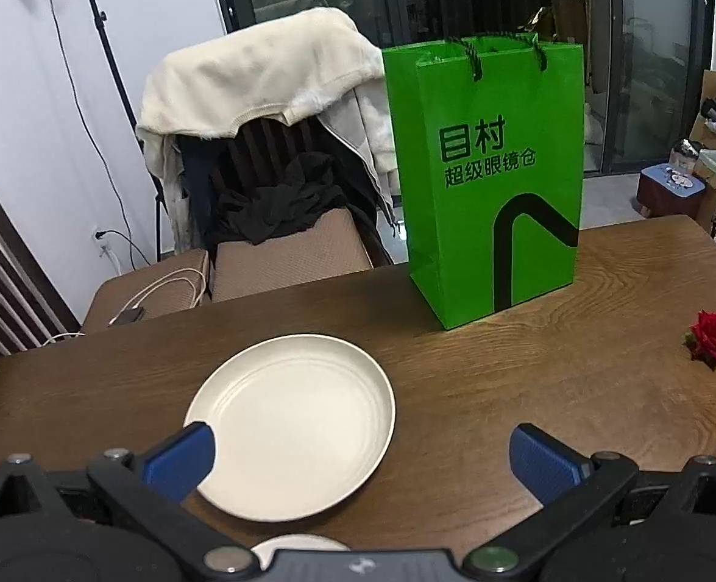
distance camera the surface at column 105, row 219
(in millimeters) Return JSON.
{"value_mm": 1459}
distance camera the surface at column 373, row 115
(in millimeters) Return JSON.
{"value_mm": 1131}
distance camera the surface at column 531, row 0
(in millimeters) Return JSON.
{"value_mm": 2969}
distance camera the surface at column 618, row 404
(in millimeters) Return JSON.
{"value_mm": 359}
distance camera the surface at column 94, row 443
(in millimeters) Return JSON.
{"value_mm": 419}
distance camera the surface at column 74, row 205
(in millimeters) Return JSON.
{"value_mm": 1295}
